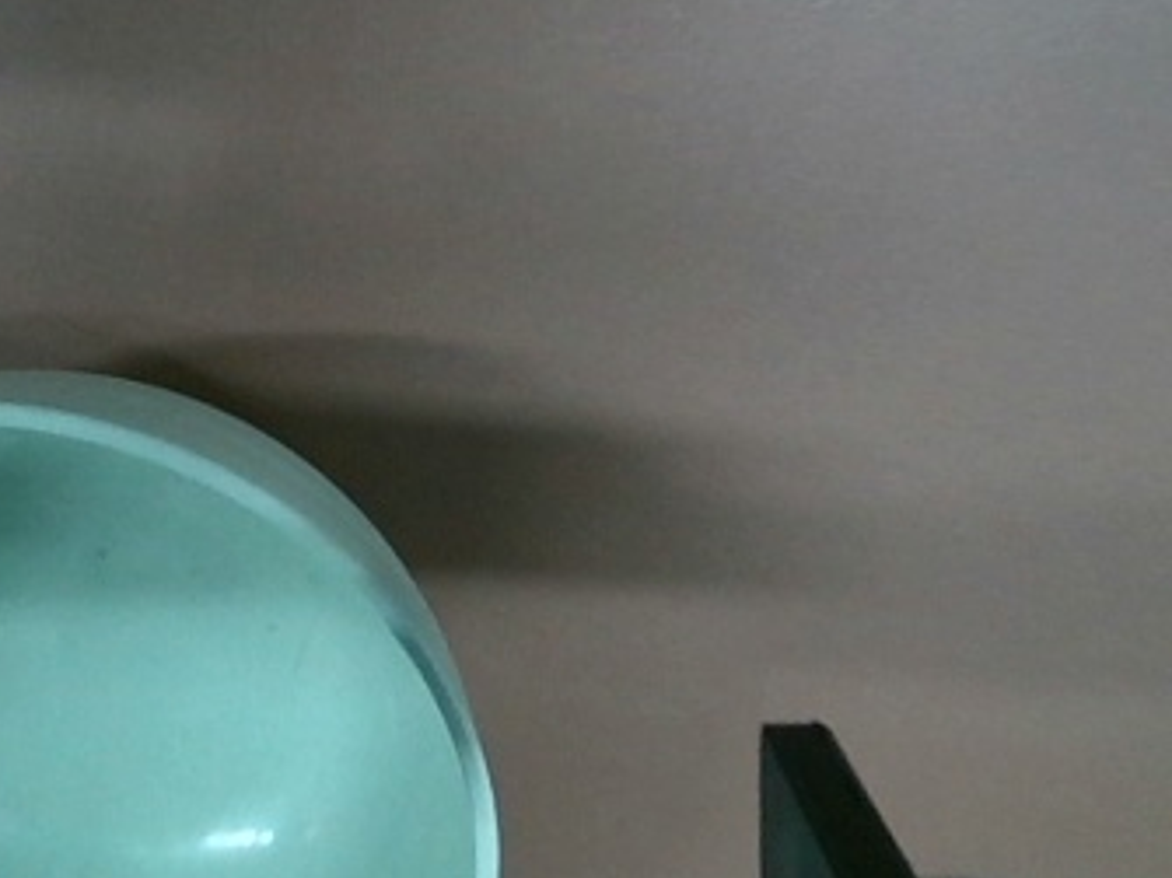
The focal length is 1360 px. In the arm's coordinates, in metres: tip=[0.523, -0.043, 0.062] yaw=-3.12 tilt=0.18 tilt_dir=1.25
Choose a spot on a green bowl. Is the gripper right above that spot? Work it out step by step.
Green bowl: pixel (187, 669)
Where the gripper would land: (409, 511)
Offset right in the picture ≈ -0.037 m
Offset up in the picture ≈ -0.024 m
Picture right, in the arm's axes = (cos(yaw), sin(yaw)) = (cos(-3.12), sin(-3.12)) = (-1.000, -0.022)
Picture up, in the arm's axes = (-sin(yaw), cos(yaw)) = (0.022, -1.000)
Move = offset right · picture right + offset up · picture up = -0.037 · (-1.000, -0.022) + (-0.024) · (0.022, -1.000) = (0.036, 0.025) m
New position = tip + move = (0.523, -0.043) + (0.036, 0.025) = (0.559, -0.018) m
Length of the move = √(0.036² + 0.025²) = 0.044 m
Lined up (within 0.02 m)? 0.044 ≥ 0.02, so no
